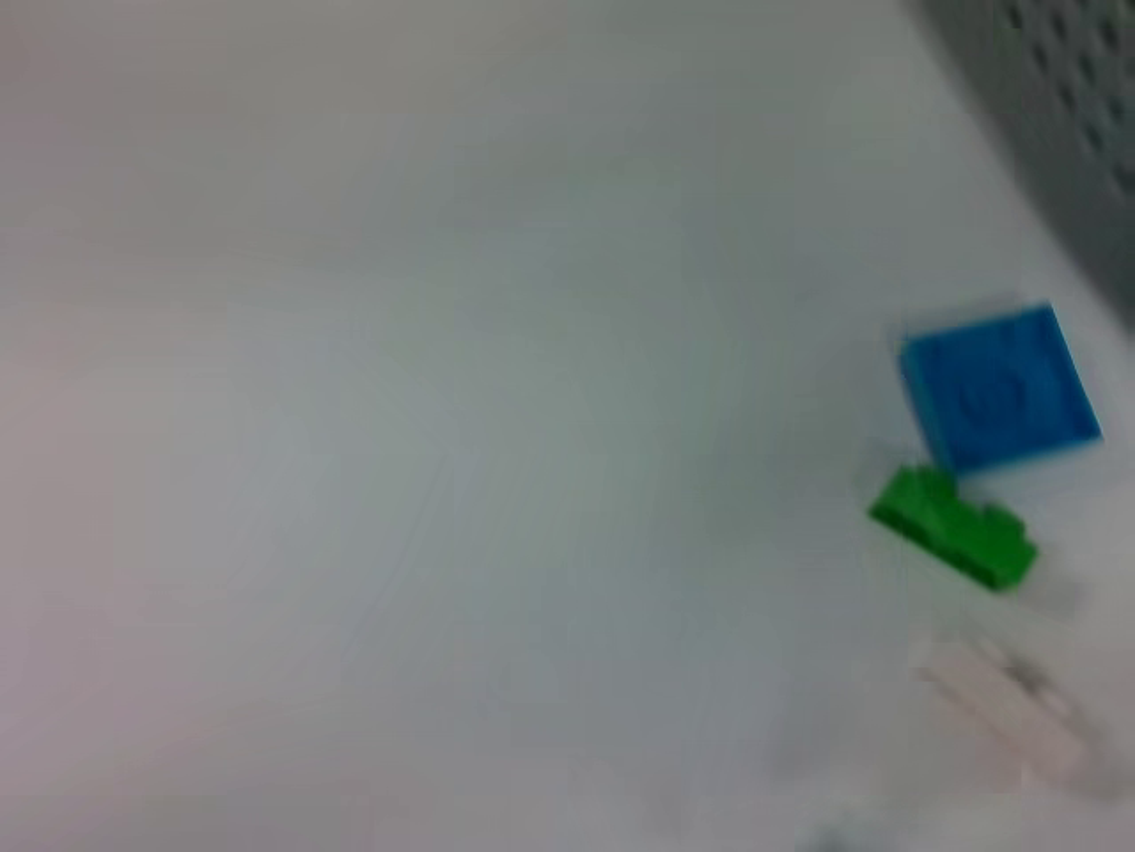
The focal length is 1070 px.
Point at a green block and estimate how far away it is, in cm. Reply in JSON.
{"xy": [956, 526], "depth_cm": 22.1}
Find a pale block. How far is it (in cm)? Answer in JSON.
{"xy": [1002, 694], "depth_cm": 22.2}
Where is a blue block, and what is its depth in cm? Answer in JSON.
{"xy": [997, 393], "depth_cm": 23.5}
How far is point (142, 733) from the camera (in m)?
0.237
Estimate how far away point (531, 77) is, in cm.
27.8
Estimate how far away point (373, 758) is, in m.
0.232
